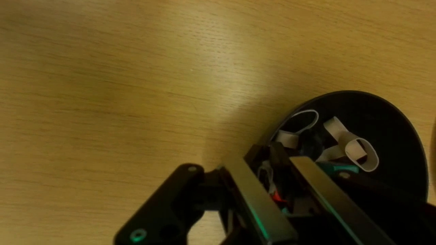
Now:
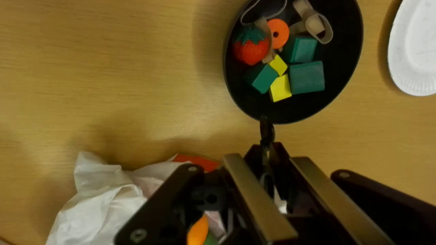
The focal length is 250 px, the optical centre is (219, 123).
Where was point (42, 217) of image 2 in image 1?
out of view
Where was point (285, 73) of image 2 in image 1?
hidden
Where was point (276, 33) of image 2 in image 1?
hidden
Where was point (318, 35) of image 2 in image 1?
[358, 161]
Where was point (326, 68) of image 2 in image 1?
hidden
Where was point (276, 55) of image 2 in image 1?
hidden
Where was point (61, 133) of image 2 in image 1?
out of view
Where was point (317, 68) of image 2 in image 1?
hidden
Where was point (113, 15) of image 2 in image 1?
[106, 142]
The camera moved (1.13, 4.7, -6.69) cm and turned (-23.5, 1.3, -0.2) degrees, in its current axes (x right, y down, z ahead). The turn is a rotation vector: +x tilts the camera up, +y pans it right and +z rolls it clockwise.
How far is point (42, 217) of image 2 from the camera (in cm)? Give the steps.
Match in image 1: out of view, so can't triangulate
Estimated depth: about 38.0 cm
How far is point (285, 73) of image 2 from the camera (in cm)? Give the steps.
Match in image 1: hidden, so can't triangulate
Estimated depth: about 32.8 cm
